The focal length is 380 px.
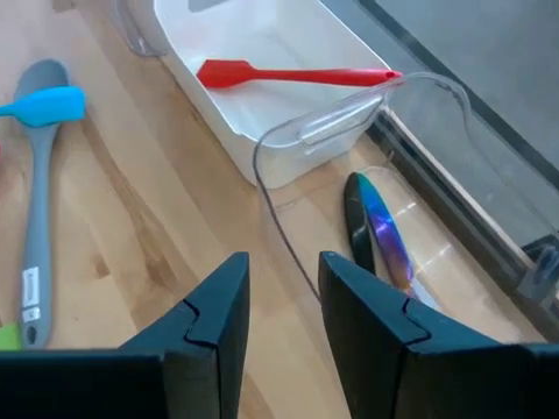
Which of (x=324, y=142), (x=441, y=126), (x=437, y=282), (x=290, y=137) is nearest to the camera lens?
(x=290, y=137)

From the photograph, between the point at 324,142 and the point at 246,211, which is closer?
the point at 324,142

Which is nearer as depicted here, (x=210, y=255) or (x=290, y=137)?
(x=290, y=137)

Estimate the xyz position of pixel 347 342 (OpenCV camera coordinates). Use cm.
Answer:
(1.5, 2.9, 8.5)

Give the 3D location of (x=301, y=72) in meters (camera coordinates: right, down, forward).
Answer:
(0.019, -0.122, 0.339)

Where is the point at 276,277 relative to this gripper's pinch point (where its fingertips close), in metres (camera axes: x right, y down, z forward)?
(-0.006, 0.038, 0.202)

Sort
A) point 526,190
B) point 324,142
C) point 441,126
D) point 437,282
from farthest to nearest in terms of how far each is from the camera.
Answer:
point 526,190
point 441,126
point 437,282
point 324,142

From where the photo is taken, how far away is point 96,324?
0.916 ft

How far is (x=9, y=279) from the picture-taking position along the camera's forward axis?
0.935 ft

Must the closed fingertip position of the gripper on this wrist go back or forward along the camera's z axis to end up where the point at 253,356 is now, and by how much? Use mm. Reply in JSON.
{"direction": "forward", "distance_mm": 174}

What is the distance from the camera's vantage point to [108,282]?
294 mm

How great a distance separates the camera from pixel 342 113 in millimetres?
279

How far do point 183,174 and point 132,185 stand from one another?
47 millimetres

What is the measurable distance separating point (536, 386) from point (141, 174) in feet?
1.12

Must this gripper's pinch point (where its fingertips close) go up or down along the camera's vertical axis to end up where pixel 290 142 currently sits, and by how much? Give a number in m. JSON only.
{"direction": "up", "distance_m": 0.065}

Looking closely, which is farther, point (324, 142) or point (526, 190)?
point (526, 190)

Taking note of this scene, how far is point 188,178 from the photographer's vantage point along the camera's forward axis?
13.49 inches

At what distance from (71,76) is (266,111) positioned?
0.21 metres

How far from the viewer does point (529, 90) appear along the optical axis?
1.67 metres

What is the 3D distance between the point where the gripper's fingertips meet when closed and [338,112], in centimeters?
19.0

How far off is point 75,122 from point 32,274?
15.7 cm

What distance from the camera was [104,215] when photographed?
12.51 inches

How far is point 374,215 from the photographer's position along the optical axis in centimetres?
33.8

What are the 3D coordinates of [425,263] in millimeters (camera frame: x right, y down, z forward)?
(123, 46, 331)

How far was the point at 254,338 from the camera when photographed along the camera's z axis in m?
0.29

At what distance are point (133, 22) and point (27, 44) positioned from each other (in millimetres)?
116

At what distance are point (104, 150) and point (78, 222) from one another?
0.07 m
